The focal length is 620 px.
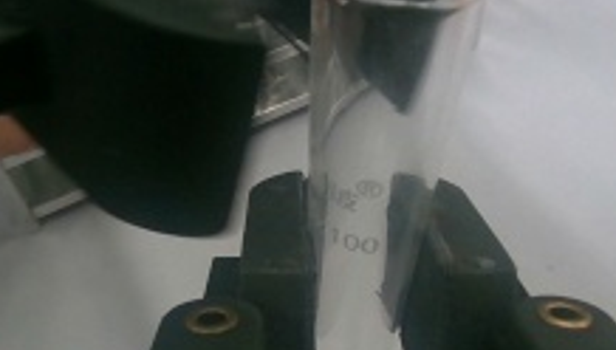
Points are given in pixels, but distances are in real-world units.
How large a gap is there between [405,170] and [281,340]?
0.026 m

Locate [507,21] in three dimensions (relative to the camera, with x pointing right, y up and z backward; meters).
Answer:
(0.111, 0.085, -0.349)

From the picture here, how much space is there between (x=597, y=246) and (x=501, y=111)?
8.6 centimetres

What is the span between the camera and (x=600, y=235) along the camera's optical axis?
23.9 centimetres

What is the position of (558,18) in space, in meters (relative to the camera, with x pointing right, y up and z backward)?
(0.138, 0.086, -0.348)

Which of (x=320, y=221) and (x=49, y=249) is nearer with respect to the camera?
(x=320, y=221)

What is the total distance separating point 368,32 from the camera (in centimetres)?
6.6

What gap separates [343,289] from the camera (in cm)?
8.6

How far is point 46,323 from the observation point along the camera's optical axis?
232 mm

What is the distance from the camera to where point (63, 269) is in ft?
0.821

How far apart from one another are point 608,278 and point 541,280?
25 millimetres

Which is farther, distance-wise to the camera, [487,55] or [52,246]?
[487,55]

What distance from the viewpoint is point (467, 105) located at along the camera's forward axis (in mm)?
302

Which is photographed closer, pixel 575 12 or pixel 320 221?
pixel 320 221

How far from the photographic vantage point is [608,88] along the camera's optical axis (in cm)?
30.2

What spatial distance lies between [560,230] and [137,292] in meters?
0.170

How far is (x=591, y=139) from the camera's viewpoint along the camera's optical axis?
278mm
